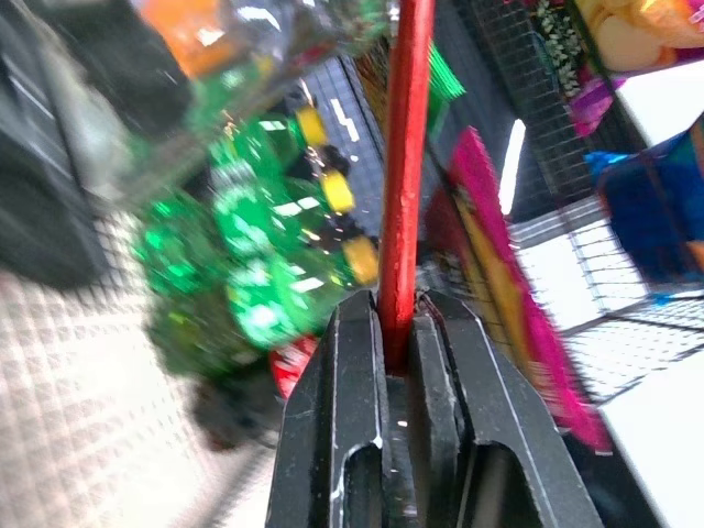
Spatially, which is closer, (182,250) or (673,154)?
(673,154)

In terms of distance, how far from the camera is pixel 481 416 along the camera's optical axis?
60 mm

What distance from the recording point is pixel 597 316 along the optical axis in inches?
16.03

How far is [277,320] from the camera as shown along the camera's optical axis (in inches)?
10.78

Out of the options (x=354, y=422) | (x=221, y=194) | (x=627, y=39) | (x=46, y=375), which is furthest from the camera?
(x=221, y=194)

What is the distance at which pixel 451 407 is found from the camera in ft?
0.208

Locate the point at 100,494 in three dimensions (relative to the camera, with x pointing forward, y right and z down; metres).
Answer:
(0.195, -0.111, 0.106)

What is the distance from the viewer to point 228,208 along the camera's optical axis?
302 mm

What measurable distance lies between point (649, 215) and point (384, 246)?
0.292 meters

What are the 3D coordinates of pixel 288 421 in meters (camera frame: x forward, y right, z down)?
(0.064, -0.008, 0.024)

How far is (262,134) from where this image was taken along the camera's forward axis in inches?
12.79

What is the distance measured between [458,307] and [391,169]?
2.8cm

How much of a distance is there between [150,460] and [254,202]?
0.172 metres

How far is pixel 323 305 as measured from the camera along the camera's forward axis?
286 mm

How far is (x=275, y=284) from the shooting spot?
0.273 meters

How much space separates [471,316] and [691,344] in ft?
0.867

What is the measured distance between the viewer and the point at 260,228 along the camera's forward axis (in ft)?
0.984

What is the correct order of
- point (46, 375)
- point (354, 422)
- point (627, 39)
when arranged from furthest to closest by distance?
point (627, 39) → point (46, 375) → point (354, 422)

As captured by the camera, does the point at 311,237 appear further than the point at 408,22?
Yes

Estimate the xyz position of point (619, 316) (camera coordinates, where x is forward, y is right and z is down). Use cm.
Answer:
(38.7, 24.9, 4.9)

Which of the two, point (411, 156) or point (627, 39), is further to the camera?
point (627, 39)

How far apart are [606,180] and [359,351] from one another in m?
0.341

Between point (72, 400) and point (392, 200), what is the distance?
0.198m
